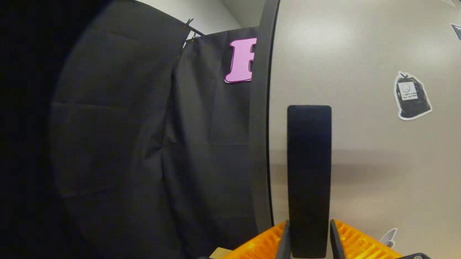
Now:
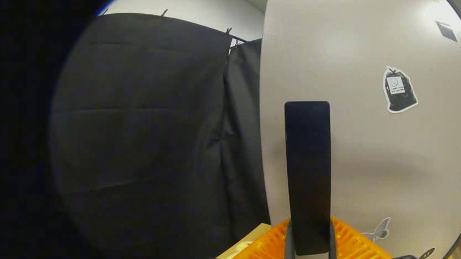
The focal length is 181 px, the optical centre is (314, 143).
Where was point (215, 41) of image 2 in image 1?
[172, 32]
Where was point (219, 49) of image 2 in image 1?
[174, 41]
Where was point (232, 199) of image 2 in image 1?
[179, 219]
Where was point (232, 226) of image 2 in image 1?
[184, 248]
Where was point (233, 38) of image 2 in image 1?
[191, 31]
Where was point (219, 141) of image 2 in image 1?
[160, 150]
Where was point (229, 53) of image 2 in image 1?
[184, 46]
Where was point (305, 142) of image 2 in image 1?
moved
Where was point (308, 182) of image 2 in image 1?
moved
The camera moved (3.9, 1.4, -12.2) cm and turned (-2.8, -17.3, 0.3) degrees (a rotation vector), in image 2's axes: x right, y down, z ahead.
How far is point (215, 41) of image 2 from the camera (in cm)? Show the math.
Match in image 1: (172, 32)
Lens distortion: too large to triangulate
Estimated depth ≈ 85.1 cm
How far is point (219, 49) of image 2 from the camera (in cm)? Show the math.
Match in image 1: (174, 41)
Lens distortion: too large to triangulate
Estimated depth ≈ 88.1 cm
